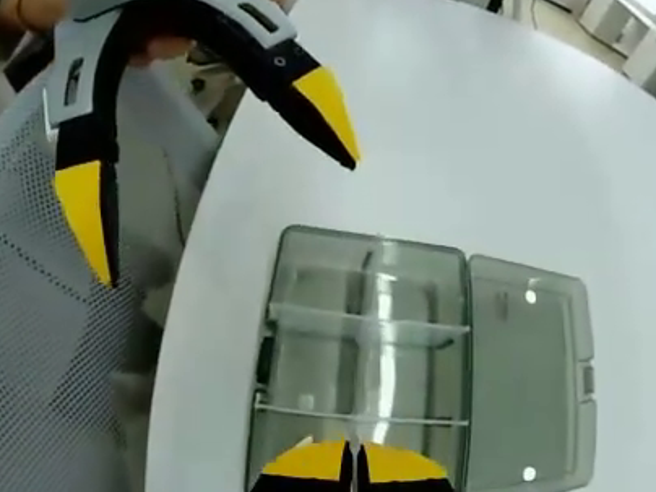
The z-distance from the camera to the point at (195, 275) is 0.240 meters.
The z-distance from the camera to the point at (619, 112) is 0.429 meters.
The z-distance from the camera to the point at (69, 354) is 0.176 meters.
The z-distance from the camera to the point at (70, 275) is 0.191 meters.
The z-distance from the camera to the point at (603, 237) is 0.283 meters.
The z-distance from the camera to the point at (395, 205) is 0.277 meters.
